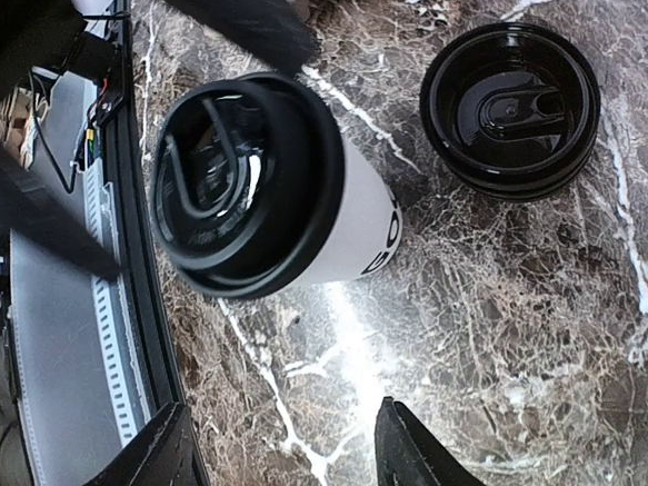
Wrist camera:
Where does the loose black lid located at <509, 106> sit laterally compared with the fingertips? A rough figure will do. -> 112 mm right
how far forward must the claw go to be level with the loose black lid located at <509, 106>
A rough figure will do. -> 108 mm
